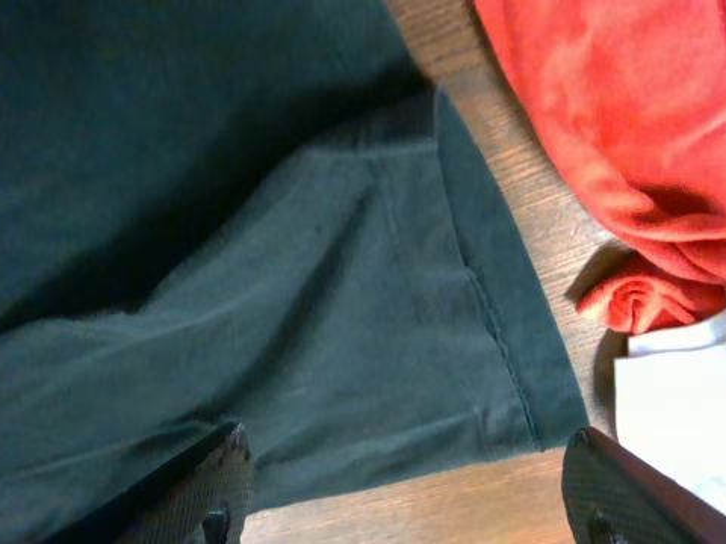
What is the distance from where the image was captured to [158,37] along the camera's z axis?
6.54 inches

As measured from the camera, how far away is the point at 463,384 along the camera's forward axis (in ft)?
0.719

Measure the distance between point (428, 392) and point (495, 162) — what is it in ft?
0.361

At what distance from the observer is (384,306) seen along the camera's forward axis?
0.671 feet

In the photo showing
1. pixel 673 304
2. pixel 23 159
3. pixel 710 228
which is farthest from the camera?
pixel 23 159

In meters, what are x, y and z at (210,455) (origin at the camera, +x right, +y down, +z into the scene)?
(-0.024, 0.029, 0.079)

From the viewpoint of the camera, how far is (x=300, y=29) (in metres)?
0.159

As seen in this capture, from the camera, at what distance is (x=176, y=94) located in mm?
174

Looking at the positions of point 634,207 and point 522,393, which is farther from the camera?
point 522,393

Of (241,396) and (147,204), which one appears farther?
(241,396)

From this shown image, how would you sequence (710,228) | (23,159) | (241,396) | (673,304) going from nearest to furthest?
(710,228) → (673,304) → (23,159) → (241,396)

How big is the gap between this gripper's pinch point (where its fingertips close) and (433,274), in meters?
0.107

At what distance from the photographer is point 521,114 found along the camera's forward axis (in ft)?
0.529

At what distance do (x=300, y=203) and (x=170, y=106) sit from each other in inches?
2.17

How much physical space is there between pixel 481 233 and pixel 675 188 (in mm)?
68

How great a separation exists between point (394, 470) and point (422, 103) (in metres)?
0.183

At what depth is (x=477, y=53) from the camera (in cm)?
15.4

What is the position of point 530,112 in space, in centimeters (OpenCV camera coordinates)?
(5.4, -5.2, 15.4)

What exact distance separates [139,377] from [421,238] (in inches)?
5.91

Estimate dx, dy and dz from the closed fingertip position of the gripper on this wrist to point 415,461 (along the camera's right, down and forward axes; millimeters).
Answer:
(19, 62, 154)

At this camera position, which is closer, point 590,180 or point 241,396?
point 590,180

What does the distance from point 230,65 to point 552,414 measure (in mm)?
191

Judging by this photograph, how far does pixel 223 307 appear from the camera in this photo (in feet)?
0.695

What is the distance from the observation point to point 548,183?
0.561 feet

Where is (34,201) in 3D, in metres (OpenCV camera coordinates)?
(-0.127, -0.027, 0.202)

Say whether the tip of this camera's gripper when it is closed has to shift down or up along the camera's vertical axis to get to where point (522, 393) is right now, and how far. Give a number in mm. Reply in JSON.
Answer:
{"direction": "down", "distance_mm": 20}

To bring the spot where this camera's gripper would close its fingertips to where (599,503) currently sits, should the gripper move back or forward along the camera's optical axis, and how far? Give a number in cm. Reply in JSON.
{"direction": "back", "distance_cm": 1.8}
